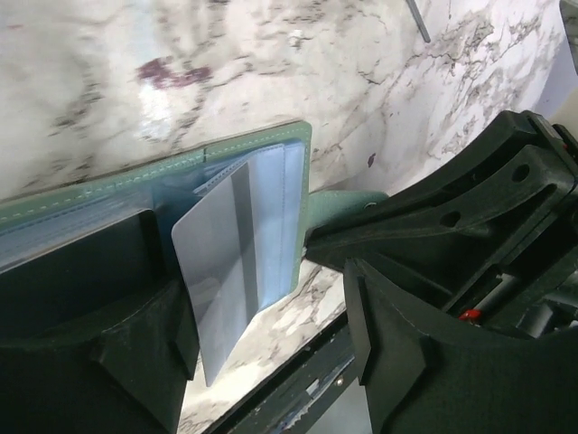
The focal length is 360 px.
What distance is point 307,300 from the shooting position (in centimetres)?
24.6

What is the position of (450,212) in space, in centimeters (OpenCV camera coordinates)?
(7.2, -0.4, 16.1)

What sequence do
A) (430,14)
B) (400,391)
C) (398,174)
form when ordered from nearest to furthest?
(400,391)
(430,14)
(398,174)

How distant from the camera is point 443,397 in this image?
0.060 meters

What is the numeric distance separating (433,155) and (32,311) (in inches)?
11.71

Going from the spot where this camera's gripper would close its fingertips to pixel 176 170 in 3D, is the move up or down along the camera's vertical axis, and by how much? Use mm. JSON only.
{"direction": "up", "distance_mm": 37}

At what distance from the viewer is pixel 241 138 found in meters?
0.142

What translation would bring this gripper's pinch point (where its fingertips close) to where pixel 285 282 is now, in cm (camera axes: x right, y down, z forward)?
(0.3, 1.6, 5.4)

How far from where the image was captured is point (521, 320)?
17.5 centimetres

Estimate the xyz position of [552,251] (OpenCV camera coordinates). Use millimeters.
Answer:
(111, 13, 149)

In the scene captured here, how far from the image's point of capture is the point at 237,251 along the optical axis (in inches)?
5.91

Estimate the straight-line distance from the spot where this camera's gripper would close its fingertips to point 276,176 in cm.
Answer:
4.1

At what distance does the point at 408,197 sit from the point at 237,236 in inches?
3.72

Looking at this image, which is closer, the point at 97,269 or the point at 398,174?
the point at 97,269

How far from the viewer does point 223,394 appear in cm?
21.9

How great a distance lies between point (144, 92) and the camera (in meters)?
0.108

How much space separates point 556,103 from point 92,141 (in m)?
0.646

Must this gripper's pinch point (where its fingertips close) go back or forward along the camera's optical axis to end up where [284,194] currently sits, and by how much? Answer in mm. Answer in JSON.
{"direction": "forward", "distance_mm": 20}

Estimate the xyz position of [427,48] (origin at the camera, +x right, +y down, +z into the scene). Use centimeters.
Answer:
(8.5, -10.9, 22.1)

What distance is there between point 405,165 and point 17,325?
24.8 cm

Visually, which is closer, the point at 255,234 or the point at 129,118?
the point at 129,118

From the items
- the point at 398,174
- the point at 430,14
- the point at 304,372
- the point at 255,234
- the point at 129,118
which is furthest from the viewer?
the point at 304,372

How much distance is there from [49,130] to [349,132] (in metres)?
0.144

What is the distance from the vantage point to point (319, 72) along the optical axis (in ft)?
0.522

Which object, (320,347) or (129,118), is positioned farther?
(320,347)

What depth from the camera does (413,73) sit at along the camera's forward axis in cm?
22.1

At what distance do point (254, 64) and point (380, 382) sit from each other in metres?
0.116
